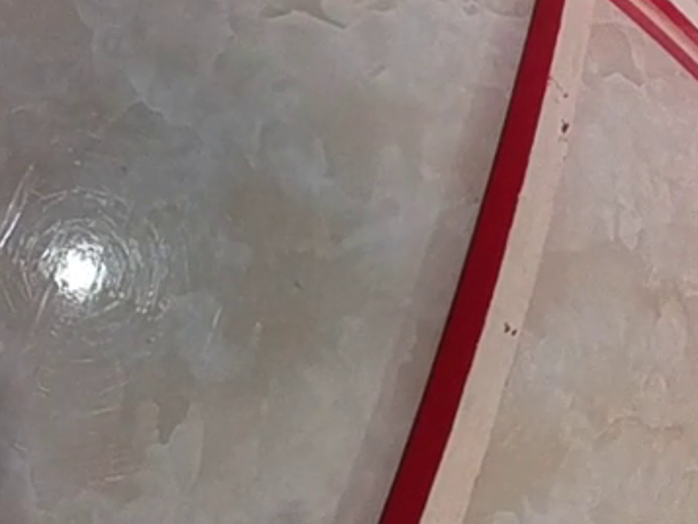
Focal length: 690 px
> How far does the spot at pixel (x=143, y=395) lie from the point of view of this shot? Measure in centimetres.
17.5 centimetres, roughly.
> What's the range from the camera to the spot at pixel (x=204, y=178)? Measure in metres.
Around 0.189 metres.
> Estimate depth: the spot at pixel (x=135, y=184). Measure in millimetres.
Estimated at 180 millimetres.
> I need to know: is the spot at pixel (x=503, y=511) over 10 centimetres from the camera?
Yes
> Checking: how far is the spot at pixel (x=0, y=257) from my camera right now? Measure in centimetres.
Looks like 16.1 centimetres.
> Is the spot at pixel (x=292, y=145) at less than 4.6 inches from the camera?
No
